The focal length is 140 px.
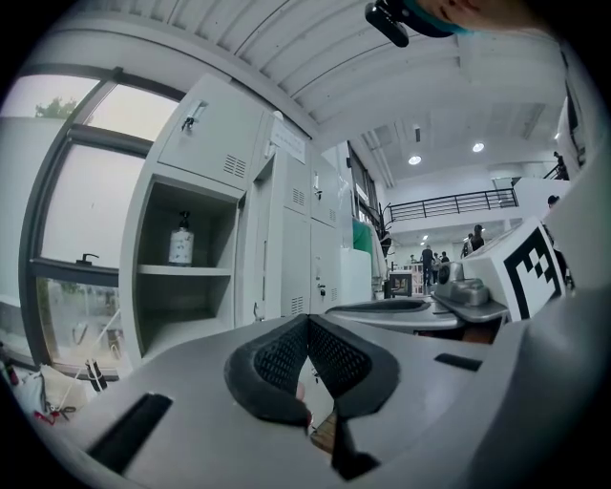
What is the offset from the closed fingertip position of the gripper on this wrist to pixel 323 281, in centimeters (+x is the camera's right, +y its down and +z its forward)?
(7.2, 13.3, 57.3)

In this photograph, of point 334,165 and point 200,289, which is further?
point 334,165

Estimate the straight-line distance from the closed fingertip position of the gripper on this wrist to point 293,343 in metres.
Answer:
0.036

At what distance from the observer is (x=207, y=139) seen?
1.045 feet

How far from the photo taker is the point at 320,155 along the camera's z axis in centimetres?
80.0

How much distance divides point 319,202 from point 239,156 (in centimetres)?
44.5

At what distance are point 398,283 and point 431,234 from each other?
4.681m

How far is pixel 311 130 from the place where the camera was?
1.463m

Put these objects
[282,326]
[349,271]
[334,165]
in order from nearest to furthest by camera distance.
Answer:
[282,326], [349,271], [334,165]

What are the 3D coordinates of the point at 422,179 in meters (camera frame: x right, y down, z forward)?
(5.170, -2.864, 5.096)

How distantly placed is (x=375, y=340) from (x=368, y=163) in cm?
598.5

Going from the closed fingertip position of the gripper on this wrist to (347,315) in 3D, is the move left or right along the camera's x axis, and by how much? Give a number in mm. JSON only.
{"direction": "right", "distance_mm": 24}

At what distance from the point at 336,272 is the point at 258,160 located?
0.664 metres

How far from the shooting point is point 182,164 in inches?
10.70

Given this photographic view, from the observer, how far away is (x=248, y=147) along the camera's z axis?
0.430 metres

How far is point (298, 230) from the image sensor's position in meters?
0.586

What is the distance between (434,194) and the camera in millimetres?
4781

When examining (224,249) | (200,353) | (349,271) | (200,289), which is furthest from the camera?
(349,271)

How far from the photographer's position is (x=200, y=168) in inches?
12.23

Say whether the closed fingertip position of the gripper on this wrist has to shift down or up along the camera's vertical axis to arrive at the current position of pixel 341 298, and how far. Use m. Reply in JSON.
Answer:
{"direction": "down", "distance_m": 0.281}

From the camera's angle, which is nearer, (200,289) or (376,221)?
(200,289)

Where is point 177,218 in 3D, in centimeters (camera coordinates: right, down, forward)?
(-52.2, -10.0, 46.1)

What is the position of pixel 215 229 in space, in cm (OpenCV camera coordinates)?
(-40.6, -6.0, 57.8)

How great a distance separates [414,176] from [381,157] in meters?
2.324

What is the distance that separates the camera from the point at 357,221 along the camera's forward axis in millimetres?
1632

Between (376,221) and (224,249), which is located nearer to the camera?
(224,249)

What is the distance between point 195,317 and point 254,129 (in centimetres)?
78.2
